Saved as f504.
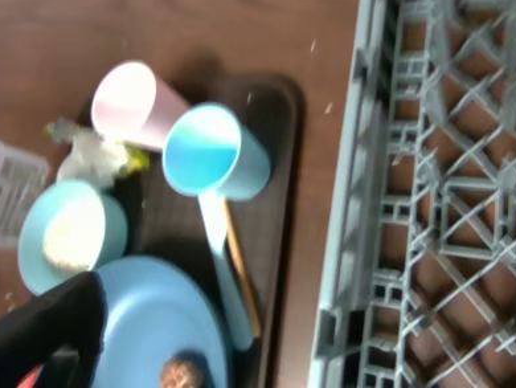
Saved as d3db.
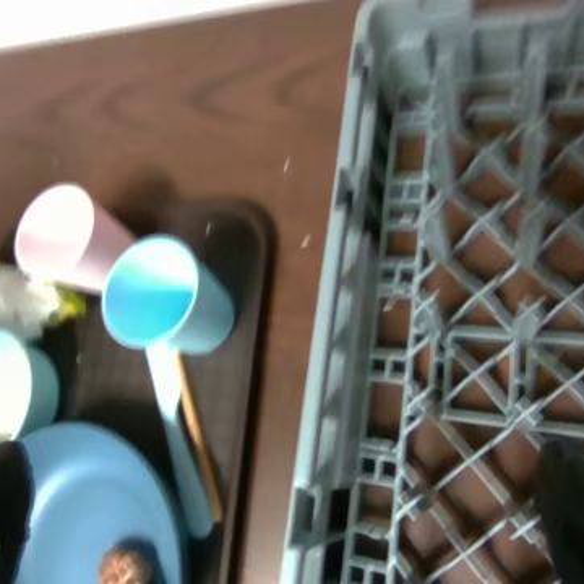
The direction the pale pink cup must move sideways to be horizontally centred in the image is right.
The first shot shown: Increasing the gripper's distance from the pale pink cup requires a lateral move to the right.
